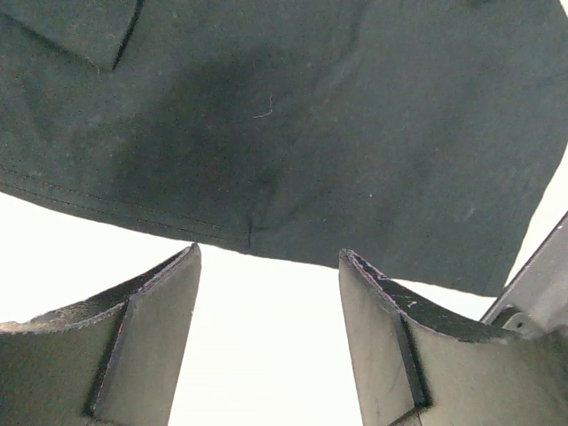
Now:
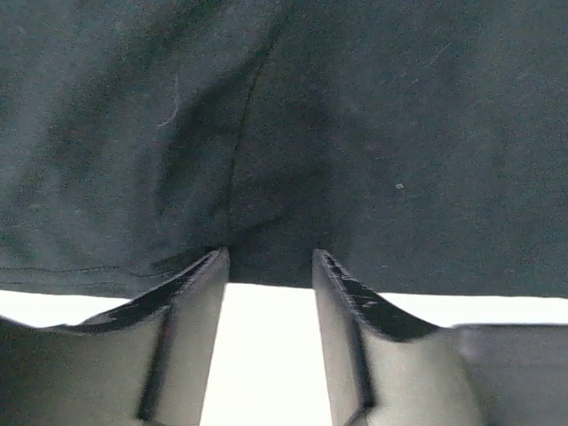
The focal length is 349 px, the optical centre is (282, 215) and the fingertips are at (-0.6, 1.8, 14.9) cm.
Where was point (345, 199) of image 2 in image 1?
[338, 200]
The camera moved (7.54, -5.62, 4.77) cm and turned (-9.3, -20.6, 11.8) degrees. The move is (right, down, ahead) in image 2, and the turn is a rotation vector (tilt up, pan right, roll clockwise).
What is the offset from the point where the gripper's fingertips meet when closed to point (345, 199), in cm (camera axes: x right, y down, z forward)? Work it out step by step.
In image 1: (338, 200)
Lens distortion: small
Without the rotation = (338, 200) rotated by (9.3, 20.6, -11.8) degrees = (472, 109)
Shift in x = 472 − 345 = 127 px
Pixels from centre = 472 − 282 = 190 px
Depth = (focal length × move right − pixels from centre × move ahead) / shift = (349 × 7.54 − 190 × 4.77) / 127 = (2631.46 − 906.3) / 127 = 1725.16 / 127 = 13.6 cm
Right of the camera = (x − centre x) × depth / focal length = (345 − 282) × 13.6 / 349 = 2.5 cm
Down from the camera = (y − centre y) × depth / focal length = (199 − 215) × 13.6 / 349 = -0.6 cm
Offset = (right, down, depth) − fingertips = (2.5, -0.6, 13.6) − (-0.6, 1.8, 14.9) = (3.1, -2.4, -1.3) cm
Would the fingertips close on that exact spot? no
